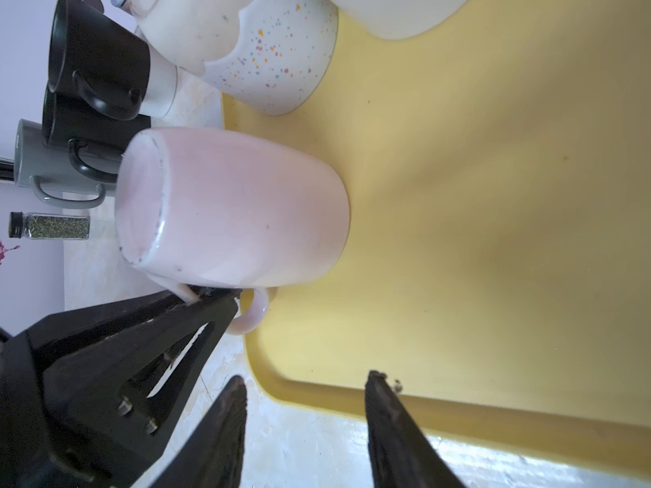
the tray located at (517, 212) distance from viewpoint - 120 millimetres
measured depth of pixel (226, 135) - 116 millimetres
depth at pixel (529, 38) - 117 millimetres
